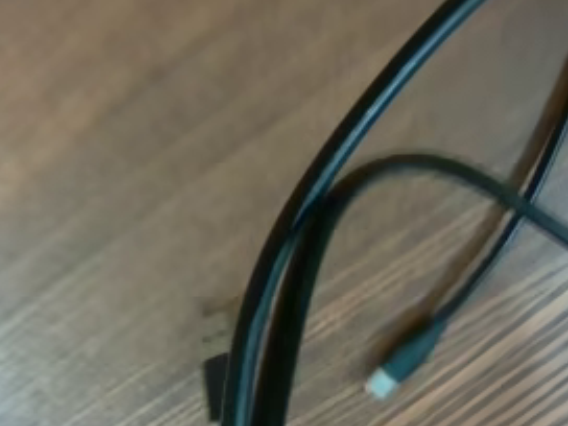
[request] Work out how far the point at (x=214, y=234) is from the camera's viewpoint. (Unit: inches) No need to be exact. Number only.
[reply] 7
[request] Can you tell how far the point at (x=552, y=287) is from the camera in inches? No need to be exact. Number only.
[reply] 8
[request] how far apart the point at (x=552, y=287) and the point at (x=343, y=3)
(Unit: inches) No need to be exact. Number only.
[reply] 4
